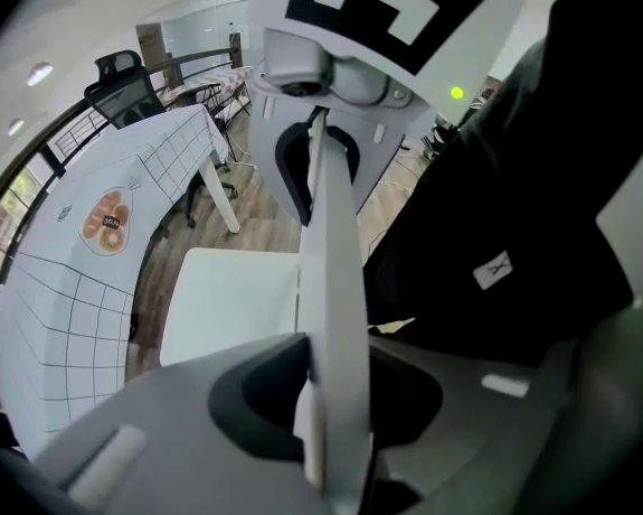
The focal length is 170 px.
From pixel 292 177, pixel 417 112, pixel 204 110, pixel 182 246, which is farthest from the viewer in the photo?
pixel 182 246

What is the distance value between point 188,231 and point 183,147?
808 millimetres

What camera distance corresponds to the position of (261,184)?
1278 mm

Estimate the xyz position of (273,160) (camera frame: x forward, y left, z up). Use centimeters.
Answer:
(10.4, 3.3, 6.7)

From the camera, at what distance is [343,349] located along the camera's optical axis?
0.069m

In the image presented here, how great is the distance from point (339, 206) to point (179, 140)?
2.045ft

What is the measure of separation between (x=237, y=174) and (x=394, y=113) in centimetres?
161.6

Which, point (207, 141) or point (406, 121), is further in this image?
point (207, 141)

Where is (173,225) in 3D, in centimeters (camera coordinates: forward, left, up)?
(101.1, 110.6, 22.8)

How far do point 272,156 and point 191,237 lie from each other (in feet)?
4.047

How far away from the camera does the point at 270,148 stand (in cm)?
9.7

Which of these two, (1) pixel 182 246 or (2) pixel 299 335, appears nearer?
(2) pixel 299 335

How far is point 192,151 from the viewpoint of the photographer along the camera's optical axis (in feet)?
1.448

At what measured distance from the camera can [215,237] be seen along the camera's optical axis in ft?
3.308

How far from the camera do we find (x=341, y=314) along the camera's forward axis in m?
0.077

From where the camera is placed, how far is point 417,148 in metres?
1.916

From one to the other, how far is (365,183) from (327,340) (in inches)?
4.12

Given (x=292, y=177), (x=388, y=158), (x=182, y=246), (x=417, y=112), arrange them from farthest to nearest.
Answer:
(x=182, y=246) → (x=292, y=177) → (x=388, y=158) → (x=417, y=112)

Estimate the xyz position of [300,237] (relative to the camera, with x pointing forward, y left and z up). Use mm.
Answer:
(1078, 137, 126)

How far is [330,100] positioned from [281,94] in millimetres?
29

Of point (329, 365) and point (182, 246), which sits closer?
point (329, 365)

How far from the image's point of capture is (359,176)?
0.110 m

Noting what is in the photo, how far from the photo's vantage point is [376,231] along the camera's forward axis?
1191mm
